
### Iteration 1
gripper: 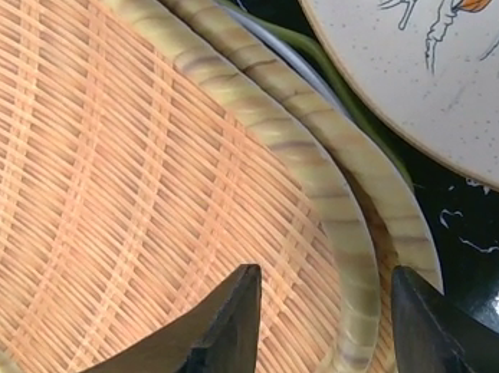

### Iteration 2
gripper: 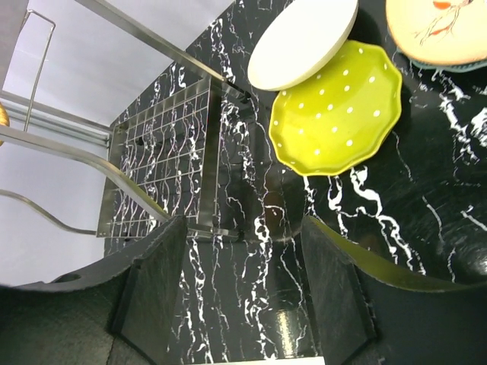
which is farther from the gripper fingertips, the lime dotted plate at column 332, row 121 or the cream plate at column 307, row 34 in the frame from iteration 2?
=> The cream plate
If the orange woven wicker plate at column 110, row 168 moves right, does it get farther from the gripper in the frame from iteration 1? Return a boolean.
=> False
